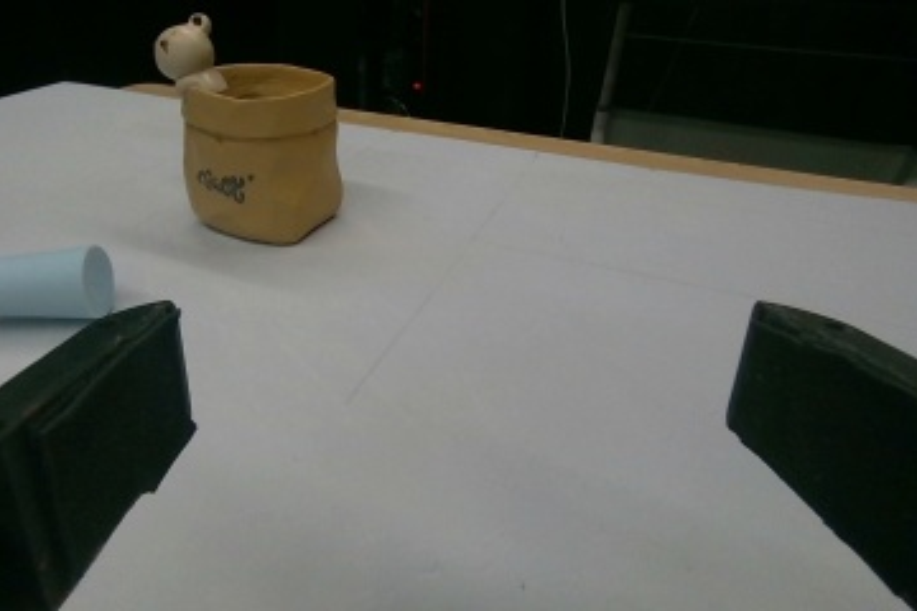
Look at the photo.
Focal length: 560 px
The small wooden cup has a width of 7.7 centimetres.
